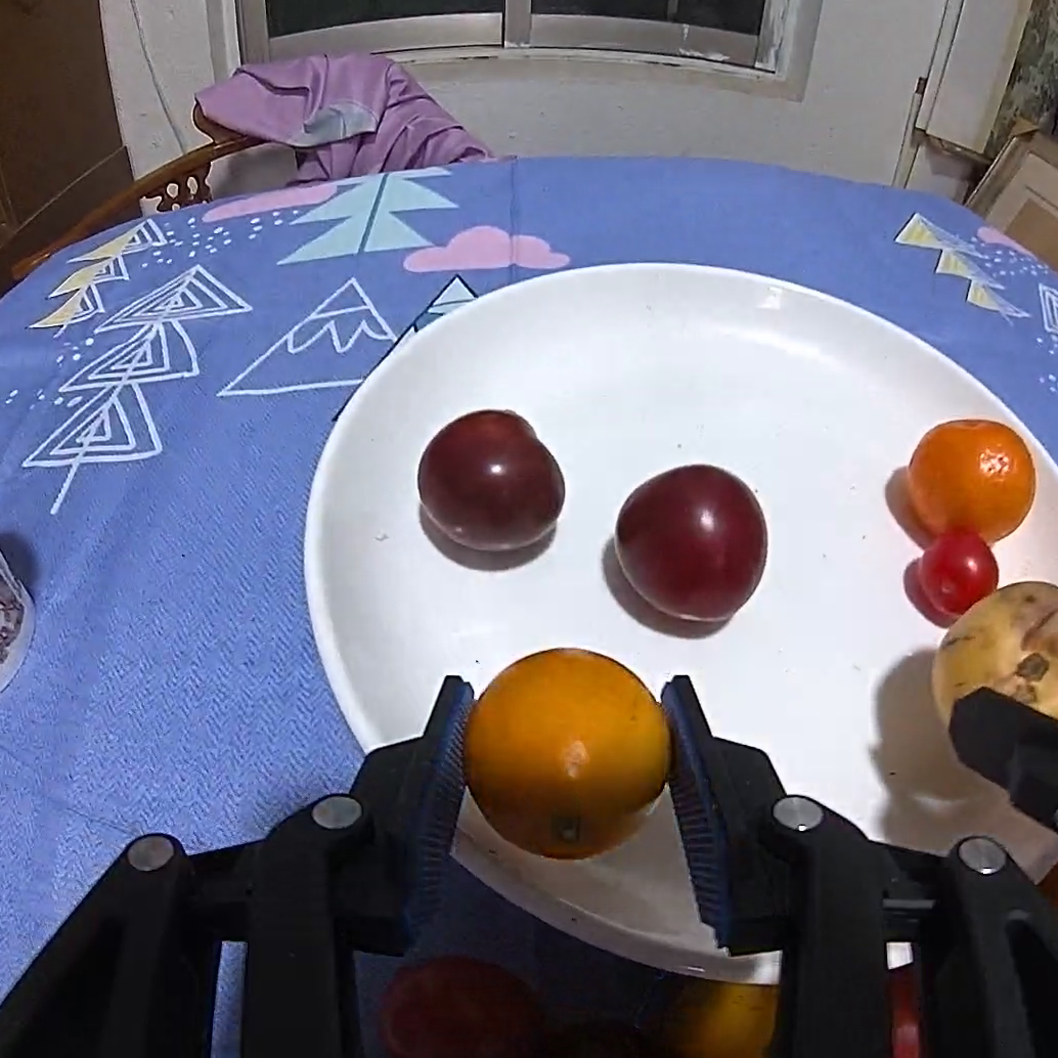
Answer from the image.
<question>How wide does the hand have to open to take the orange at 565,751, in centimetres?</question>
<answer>3.4</answer>
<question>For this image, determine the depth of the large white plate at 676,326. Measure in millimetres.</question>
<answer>245</answer>
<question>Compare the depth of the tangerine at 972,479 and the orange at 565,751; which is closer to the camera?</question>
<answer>orange</answer>
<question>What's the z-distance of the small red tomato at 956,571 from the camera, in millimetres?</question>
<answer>162</answer>
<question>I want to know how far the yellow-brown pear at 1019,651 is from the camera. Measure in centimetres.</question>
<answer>11.1</answer>
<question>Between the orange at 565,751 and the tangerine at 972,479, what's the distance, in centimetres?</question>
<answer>15.5</answer>
